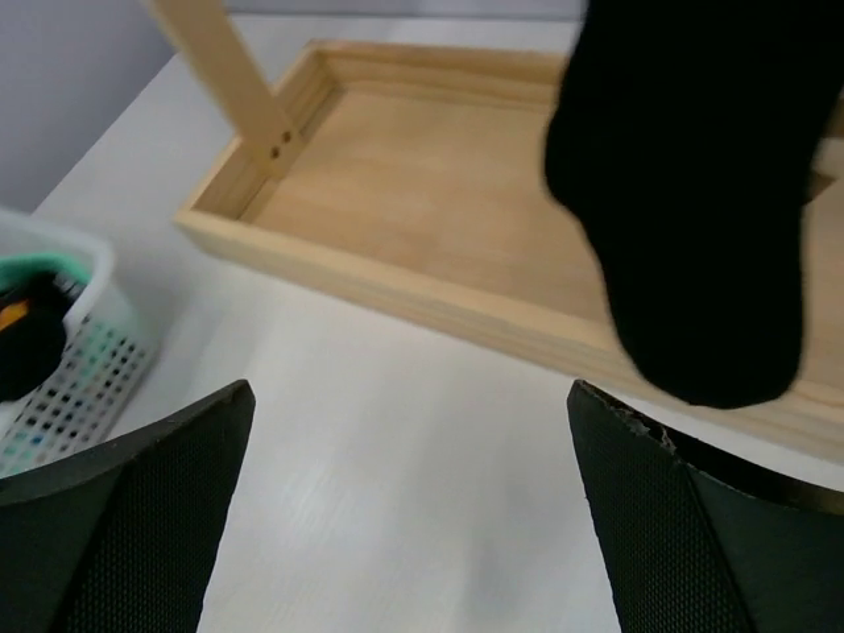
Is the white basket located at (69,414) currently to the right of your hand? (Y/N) N
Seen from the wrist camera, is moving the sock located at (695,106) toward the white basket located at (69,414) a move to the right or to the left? left
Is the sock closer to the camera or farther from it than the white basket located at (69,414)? closer
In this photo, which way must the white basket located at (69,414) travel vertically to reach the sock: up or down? up
